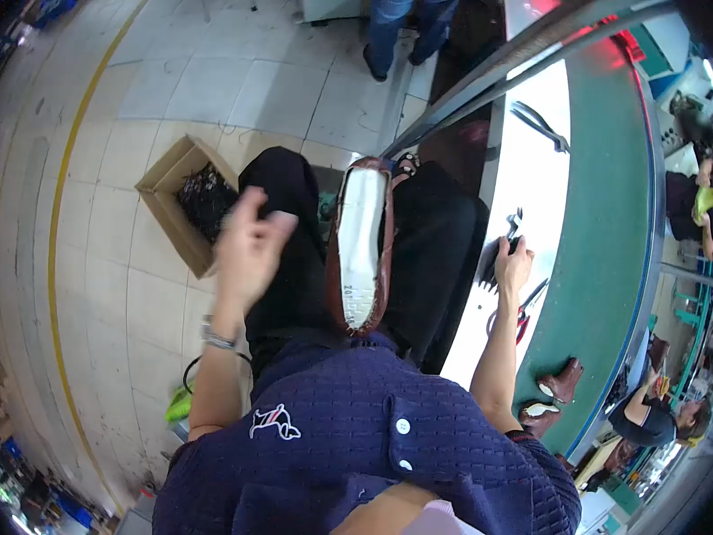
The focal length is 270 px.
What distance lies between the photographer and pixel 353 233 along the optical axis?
33.4cm

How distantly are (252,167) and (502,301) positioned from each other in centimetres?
48.7

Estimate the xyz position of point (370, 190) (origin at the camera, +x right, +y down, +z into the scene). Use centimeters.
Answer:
(1.7, -9.6, 33.1)

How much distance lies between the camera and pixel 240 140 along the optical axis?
1072 millimetres

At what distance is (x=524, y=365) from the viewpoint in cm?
58.5

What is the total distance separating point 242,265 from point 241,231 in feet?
0.13

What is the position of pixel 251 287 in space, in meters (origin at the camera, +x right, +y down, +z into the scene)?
(-0.117, 0.022, 0.287)

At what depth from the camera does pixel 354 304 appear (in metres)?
0.35

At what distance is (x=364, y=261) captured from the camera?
0.34 metres

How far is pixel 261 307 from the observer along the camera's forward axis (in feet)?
1.59

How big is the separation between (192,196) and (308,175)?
0.85m

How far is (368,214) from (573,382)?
802 millimetres

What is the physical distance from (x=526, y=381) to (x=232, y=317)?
72.5 centimetres

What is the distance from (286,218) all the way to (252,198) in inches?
2.37

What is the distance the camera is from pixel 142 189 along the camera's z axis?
2.301 feet

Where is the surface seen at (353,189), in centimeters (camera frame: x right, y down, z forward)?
(-0.4, -9.6, 32.9)

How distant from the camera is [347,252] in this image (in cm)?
33.6

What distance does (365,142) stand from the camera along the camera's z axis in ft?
3.87
